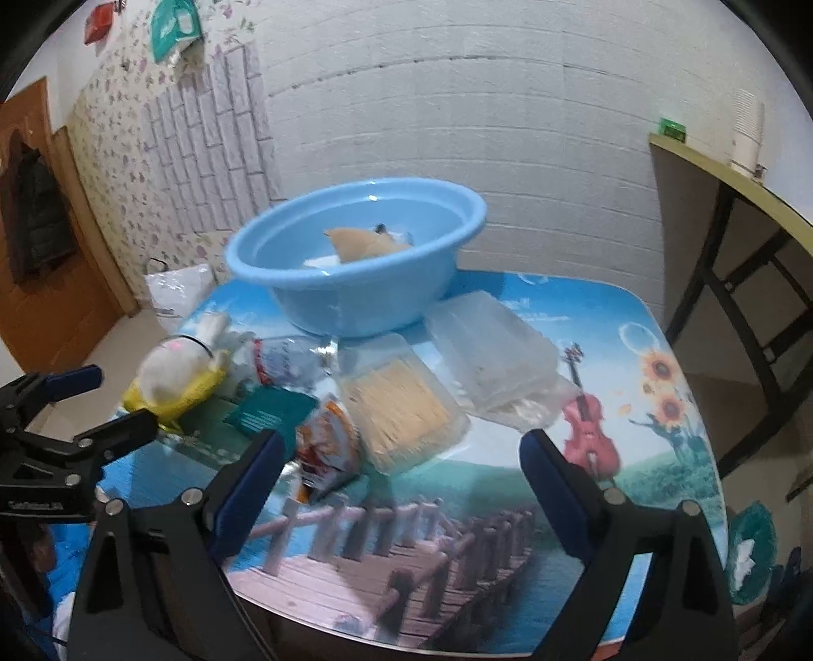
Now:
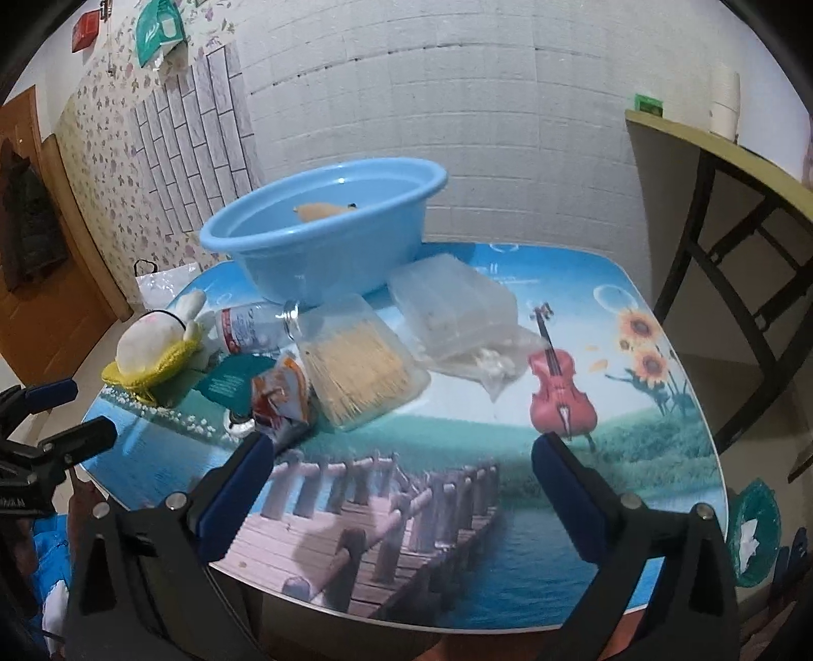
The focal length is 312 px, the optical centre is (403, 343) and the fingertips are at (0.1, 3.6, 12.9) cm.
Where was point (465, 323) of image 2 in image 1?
[512, 378]
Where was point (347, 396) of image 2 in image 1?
[392, 442]
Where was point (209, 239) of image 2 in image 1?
[236, 264]
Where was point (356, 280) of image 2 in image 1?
[392, 315]
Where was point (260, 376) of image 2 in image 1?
[306, 424]
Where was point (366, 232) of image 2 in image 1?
[406, 272]
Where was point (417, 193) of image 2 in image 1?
[460, 235]
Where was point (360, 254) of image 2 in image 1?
[399, 291]
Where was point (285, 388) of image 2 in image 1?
[334, 440]
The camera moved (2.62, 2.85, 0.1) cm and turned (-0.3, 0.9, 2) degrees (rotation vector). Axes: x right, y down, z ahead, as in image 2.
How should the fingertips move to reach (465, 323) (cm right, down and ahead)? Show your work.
In image 1: (512, 378)
Lens distortion: small
Corrected for the turn = (512, 378) rotated by (0.3, -0.9, -2) degrees = (508, 372)
Parallax in y = 372 - 323 = 49 px
Pixels from centre = 372 - 343 = 29 px
Depth = (focal length × move down - pixels from centre × move ahead) / parallax = (312 × 2.85 - 29 × 0.1) / 49 = (889.2 - 2.9) / 49 = 886.3 / 49 = 18.1 cm
Right of the camera = (x - centre x) × depth / focal length = (465 - 403) × 18.1 / 312 = 3.6 cm
Down from the camera = (y - centre y) × depth / focal length = (323 - 343) × 18.1 / 312 = -1.2 cm
From the fingertips = (right, down, depth) - fingertips = (3.6, -1.2, 18.1) - (0.1, 3.6, 12.9) = (3.5, -4.8, 5.2) cm
Between the fingers? no
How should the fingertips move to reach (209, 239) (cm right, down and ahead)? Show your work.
In image 1: (236, 264)
Lens distortion: too large to triangulate
Depth ≈ 20.9 cm
Right of the camera ≈ -15.9 cm
Down from the camera ≈ -8.5 cm
From the fingertips = (right, down, depth) - fingertips = (-15.9, -8.5, 20.9) - (0.1, 3.6, 12.9) = (-16.0, -12.1, 8.0) cm
Between the fingers? no
